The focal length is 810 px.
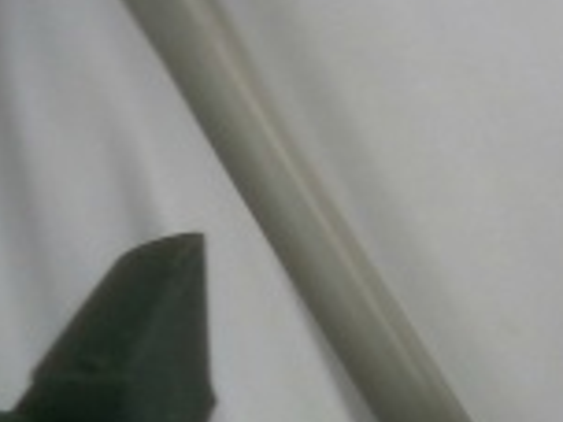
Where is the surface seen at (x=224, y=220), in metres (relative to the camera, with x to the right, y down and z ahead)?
(-0.016, 0.003, 0.235)

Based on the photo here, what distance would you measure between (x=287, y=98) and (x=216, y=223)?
0.051m

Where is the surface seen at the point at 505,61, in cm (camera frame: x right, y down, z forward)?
(7.8, -5.2, 27.7)

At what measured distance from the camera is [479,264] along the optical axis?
23.7 cm

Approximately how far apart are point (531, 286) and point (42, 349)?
13.9cm

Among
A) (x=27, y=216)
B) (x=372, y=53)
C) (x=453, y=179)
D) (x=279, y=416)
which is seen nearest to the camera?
(x=279, y=416)

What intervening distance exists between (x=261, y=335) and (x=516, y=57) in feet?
0.451

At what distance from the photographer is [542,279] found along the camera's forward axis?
23.7 centimetres

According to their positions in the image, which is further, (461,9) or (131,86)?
(461,9)

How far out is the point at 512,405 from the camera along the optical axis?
0.711 ft

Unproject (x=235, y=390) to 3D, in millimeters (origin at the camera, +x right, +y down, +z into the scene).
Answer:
(-12, 47, 211)

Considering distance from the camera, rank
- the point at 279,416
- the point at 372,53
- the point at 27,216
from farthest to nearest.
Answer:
the point at 372,53 > the point at 27,216 > the point at 279,416

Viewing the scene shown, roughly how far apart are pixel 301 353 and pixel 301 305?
0.55 inches

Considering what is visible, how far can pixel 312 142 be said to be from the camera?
251 mm

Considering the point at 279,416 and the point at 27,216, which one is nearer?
the point at 279,416

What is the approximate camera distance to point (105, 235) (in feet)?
0.752

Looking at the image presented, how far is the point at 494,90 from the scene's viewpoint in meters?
0.270

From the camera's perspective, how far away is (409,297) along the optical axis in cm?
22.9

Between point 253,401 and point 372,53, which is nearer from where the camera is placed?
point 253,401

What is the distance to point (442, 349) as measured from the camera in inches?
8.77

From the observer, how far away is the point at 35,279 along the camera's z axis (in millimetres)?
221

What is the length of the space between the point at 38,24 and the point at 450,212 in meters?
0.143

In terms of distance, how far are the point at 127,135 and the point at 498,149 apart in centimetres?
11.7
